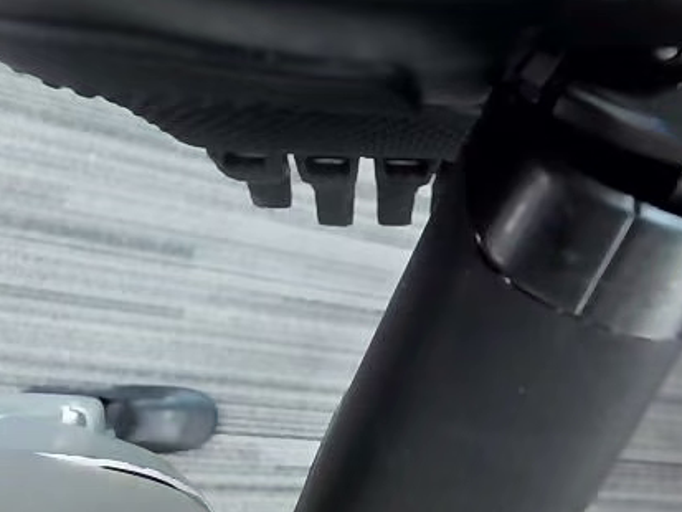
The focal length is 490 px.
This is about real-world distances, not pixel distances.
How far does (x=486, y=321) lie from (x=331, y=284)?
1.910ft

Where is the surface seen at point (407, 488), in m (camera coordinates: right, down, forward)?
(0.008, 0.028, 0.058)

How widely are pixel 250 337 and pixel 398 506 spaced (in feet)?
1.83

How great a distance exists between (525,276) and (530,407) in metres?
0.01

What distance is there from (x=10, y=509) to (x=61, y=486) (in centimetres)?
1.7

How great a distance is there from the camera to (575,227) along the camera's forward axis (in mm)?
44

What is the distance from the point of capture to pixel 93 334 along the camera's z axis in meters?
0.57

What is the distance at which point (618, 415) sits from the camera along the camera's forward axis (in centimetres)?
5.1

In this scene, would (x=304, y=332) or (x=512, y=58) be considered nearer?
(x=512, y=58)

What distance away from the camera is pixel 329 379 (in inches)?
24.06

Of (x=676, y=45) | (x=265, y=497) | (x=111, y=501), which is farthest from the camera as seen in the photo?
(x=265, y=497)

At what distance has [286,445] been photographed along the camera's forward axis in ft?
1.93

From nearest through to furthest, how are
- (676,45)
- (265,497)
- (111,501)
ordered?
(676,45), (111,501), (265,497)

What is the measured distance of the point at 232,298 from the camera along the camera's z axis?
60.5cm

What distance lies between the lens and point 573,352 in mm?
48

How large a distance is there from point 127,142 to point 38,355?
250mm

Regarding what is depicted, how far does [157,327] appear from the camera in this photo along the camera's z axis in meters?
0.58

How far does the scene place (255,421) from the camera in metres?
0.59

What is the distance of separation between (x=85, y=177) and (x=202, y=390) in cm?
26.9

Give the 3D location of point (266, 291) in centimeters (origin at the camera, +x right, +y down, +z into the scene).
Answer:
(-8.8, 4.4, 61.5)

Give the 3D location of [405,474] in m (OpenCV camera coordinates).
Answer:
(0.008, 0.026, 0.057)

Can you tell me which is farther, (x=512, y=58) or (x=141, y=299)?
(x=141, y=299)
